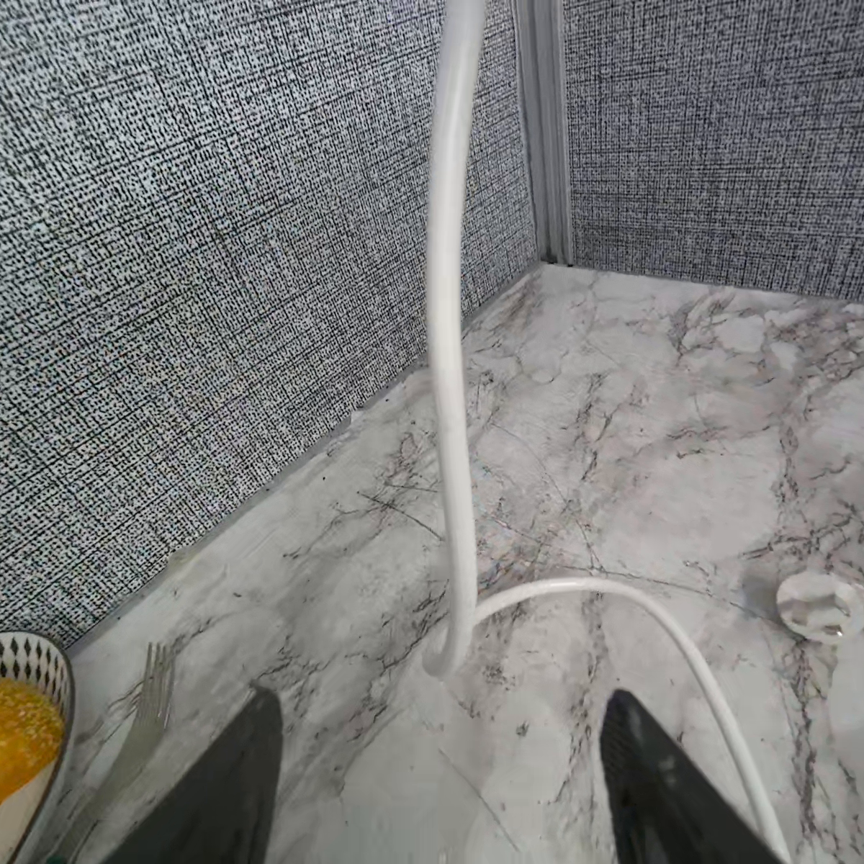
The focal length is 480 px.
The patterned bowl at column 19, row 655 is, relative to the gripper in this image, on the left.
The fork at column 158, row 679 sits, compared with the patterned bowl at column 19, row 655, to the right in the photo.
